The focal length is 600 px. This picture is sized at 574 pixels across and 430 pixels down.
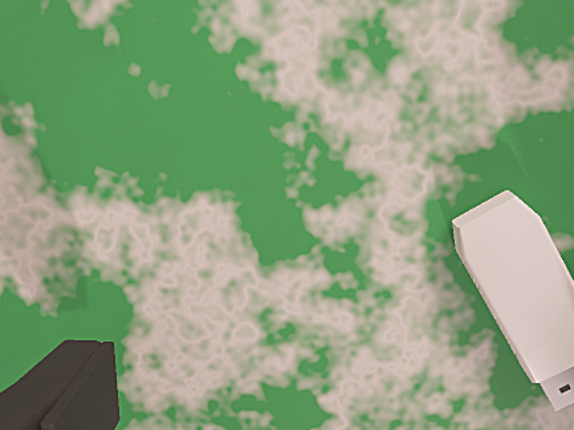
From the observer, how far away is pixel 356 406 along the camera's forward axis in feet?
0.436

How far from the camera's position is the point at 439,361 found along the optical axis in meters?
0.129

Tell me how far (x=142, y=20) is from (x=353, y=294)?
0.222 ft

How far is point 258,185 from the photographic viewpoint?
4.76 inches

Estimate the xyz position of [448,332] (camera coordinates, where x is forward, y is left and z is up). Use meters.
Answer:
(0.127, -0.035, -0.025)

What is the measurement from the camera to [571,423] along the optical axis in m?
0.132

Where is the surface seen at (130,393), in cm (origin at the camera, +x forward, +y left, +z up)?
(13.4, 3.4, -3.9)

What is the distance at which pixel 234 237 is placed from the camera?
0.124 metres

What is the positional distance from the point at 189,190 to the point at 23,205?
34mm

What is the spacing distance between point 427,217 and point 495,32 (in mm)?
38

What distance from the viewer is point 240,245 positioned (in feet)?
0.408

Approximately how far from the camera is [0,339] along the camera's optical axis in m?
0.132

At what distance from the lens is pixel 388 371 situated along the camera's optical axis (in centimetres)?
13.0
